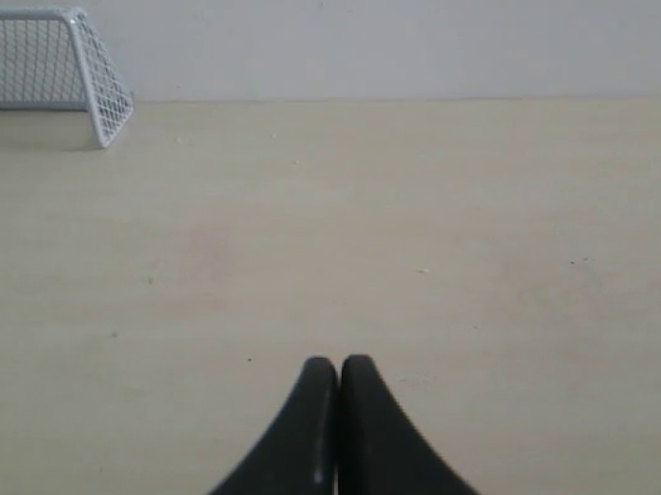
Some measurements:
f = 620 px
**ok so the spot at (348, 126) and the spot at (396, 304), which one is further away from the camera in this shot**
spot at (348, 126)

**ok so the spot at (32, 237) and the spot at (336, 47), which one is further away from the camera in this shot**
spot at (336, 47)

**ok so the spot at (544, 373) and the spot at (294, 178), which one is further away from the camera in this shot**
spot at (294, 178)

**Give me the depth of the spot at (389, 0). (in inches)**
23.6

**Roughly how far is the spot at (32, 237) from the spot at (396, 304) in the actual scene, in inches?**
11.0

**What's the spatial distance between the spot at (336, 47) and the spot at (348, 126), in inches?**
3.3

